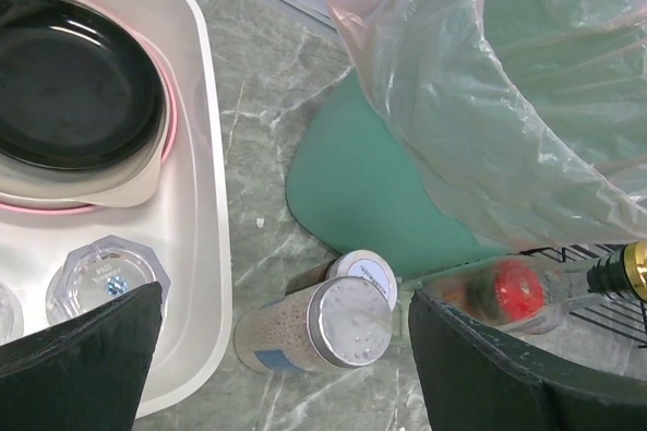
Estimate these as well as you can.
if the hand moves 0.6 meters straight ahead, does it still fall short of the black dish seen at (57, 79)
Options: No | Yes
No
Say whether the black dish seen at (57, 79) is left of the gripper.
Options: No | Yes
Yes
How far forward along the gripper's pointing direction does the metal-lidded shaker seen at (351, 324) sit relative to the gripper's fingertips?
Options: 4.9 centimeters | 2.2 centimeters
4.9 centimeters
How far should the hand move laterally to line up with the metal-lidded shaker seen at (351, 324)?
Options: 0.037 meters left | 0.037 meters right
0.037 meters right
